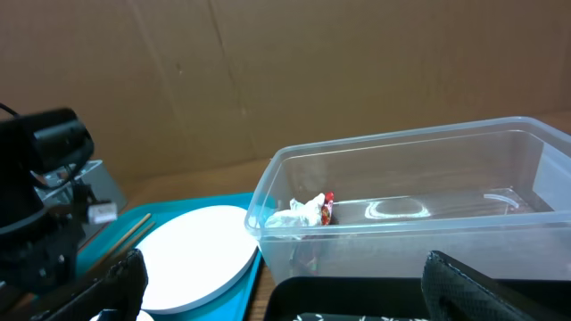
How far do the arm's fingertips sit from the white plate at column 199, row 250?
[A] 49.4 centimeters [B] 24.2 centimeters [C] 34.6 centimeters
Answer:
[C] 34.6 centimeters
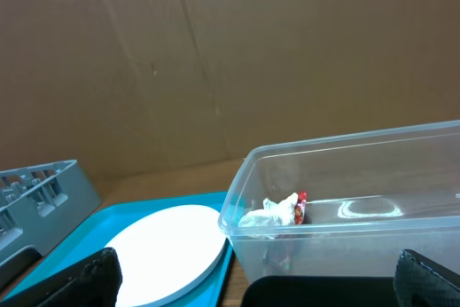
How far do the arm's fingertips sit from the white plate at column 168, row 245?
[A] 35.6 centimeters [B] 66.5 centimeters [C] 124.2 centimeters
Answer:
[A] 35.6 centimeters
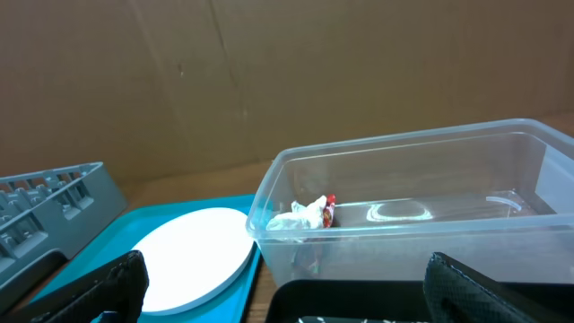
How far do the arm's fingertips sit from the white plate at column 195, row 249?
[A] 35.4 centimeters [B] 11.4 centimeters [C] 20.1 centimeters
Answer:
[A] 35.4 centimeters
